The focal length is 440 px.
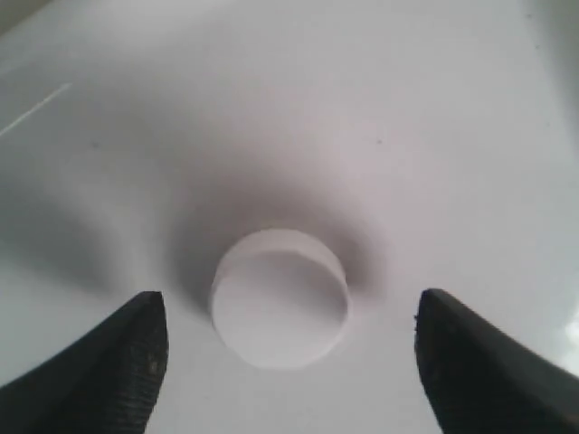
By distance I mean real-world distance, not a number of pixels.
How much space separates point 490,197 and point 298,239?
0.062m

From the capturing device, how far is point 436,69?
0.423 ft

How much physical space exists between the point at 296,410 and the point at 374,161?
0.310 ft

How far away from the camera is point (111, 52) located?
0.394 feet

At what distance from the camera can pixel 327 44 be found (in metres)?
0.126

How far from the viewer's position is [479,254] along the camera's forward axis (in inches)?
5.76

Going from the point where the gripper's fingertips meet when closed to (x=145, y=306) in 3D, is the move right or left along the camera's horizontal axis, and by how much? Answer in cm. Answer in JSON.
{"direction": "left", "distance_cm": 3.5}

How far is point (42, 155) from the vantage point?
13.1 centimetres

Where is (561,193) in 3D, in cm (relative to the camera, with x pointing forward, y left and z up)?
(14.1, -8.5, 0.2)

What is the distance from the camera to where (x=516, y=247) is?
14.6 centimetres

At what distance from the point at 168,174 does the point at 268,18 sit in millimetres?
54

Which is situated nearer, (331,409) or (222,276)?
(222,276)

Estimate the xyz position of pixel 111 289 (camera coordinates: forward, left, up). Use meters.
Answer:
(0.146, 0.058, -0.030)

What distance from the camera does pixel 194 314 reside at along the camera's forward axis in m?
0.150

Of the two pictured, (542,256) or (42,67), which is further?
(542,256)

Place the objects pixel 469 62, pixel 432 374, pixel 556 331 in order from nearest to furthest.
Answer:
pixel 432 374 → pixel 469 62 → pixel 556 331

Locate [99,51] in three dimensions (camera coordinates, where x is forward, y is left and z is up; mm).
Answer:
(119, 50, 39)

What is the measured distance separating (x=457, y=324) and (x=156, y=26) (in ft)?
0.341

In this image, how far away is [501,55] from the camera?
128 mm

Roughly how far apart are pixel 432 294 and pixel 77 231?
10.6cm

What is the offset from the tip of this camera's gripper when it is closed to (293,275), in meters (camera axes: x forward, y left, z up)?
(0.003, 0.000, 0.013)

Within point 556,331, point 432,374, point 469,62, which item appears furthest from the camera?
point 556,331

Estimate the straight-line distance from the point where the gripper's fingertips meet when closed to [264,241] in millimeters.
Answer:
24

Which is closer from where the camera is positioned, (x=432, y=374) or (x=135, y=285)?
(x=432, y=374)

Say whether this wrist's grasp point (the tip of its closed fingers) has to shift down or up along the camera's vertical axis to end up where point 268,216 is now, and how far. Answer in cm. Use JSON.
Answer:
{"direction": "up", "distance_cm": 2.8}

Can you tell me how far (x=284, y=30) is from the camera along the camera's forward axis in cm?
12.4
